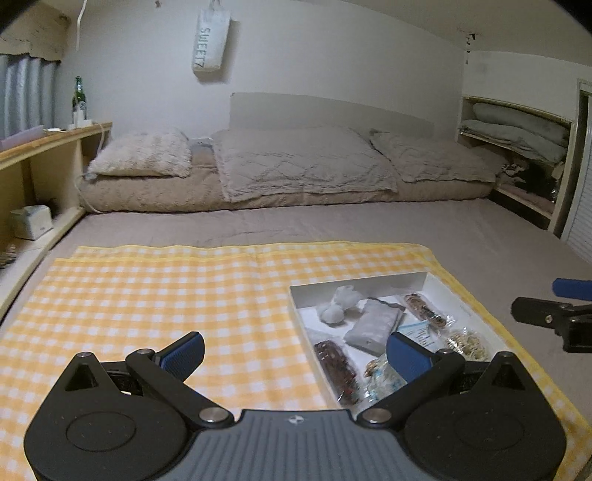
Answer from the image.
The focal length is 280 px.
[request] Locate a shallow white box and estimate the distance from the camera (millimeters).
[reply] (389, 281), 532 millimeters
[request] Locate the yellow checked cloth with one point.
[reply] (185, 292)
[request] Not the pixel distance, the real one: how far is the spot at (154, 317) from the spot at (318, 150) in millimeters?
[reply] 884 millimeters
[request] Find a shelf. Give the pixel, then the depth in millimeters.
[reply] (523, 201), 1090 millimeters
